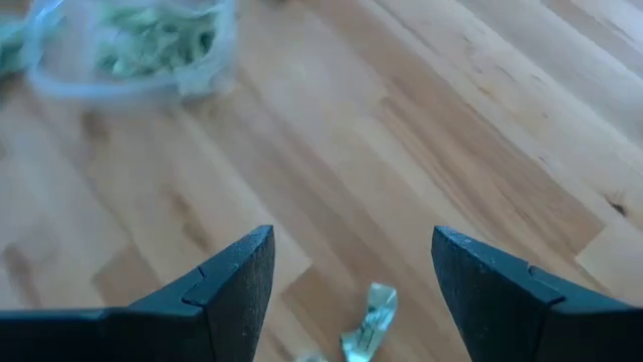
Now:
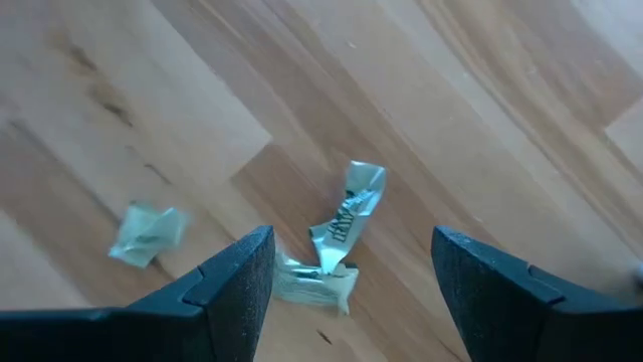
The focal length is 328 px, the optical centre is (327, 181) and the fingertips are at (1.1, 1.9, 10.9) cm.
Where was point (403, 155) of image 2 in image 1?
[412, 278]
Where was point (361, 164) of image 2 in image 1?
[379, 286]
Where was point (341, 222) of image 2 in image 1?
[364, 334]
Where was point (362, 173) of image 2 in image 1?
[380, 292]
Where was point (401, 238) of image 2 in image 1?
[414, 348]
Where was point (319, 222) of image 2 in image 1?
[348, 330]
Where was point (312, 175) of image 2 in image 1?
[342, 293]
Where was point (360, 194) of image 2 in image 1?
[378, 310]
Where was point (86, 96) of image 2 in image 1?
[181, 231]
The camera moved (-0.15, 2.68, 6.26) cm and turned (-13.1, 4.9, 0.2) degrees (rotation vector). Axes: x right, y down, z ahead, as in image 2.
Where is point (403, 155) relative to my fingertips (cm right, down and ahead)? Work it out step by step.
Match in image 1: (412, 278)
Lens distortion: small
Corrected for the turn = (412, 278) rotated by (13.1, -4.9, -0.2) degrees = (380, 199)
Disparity in y = 199 - 155 = 44 px
Pixels from centre = 199 - 181 = 18 px
Depth = (focal length × move down - pixels from centre × move ahead) / disparity = (328 × 2.68 - 18 × 6.26) / 44 = (879.04 - 112.68) / 44 = 766.36 / 44 = 17.4 cm
Right of the camera = (x - centre x) × depth / focal length = (403 - 327) × 17.4 / 328 = 4.0 cm
Down from the camera = (y - centre y) × depth / focal length = (155 - 181) × 17.4 / 328 = -1.4 cm
From the fingertips = (right, down, depth) - fingertips = (4.0, -1.4, 17.4) - (1.1, 1.9, 10.9) = (2.9, -3.3, 6.5) cm
Between the fingers? no
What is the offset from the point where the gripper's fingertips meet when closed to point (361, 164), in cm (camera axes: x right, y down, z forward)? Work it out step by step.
Match in image 1: (379, 286)
Lens distortion: small
Corrected for the turn = (379, 286) rotated by (13.1, -4.9, -0.2) degrees = (349, 207)
Disparity in y = 207 - 164 = 43 px
Pixels from centre = 207 - 181 = 26 px
Depth = (focal length × move down - pixels from centre × move ahead) / disparity = (328 × 2.68 - 26 × 6.26) / 43 = (879.04 - 162.76) / 43 = 716.28 / 43 = 16.7 cm
Right of the camera = (x - centre x) × depth / focal length = (361 - 327) × 16.7 / 328 = 1.7 cm
Down from the camera = (y - centre y) × depth / focal length = (164 - 181) × 16.7 / 328 = -0.9 cm
From the fingertips = (right, down, depth) - fingertips = (1.7, -0.9, 16.7) - (1.1, 1.9, 10.9) = (0.6, -2.8, 5.8) cm
Between the fingers? no
